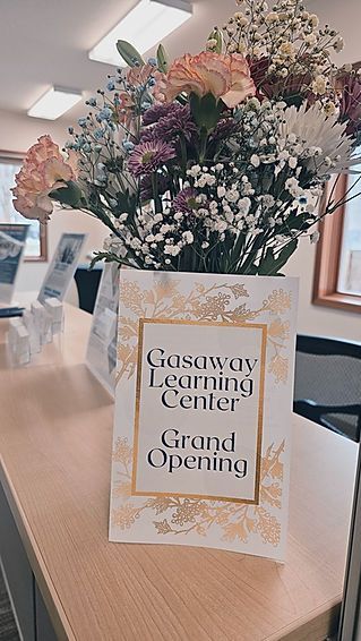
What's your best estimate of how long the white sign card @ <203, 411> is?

0.201 meters.

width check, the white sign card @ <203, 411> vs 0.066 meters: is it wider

Yes.

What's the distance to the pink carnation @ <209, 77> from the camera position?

0.397 meters.

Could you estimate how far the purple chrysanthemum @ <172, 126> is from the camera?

0.435 meters.

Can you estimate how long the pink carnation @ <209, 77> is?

0.060 meters.

